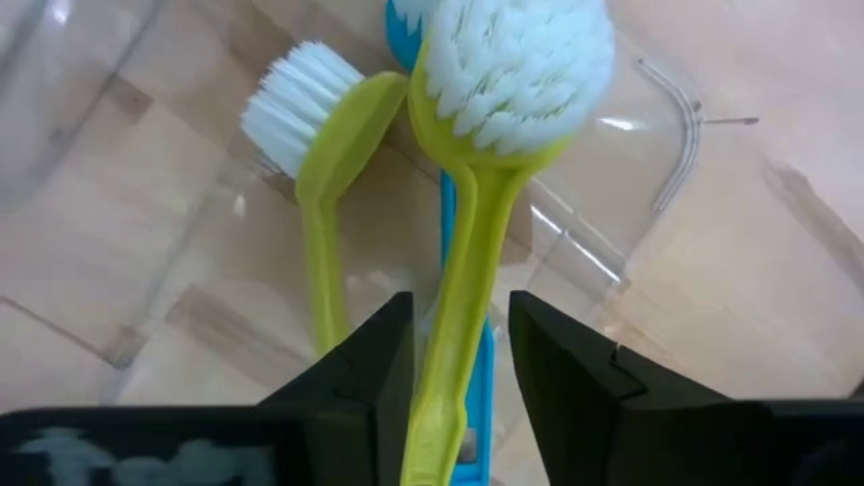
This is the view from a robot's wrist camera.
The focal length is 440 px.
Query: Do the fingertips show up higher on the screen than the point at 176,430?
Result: Yes.
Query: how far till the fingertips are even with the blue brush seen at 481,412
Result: About 0.032 metres.
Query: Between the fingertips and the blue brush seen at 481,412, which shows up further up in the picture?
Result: The fingertips.
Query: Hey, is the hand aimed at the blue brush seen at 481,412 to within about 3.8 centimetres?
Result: No
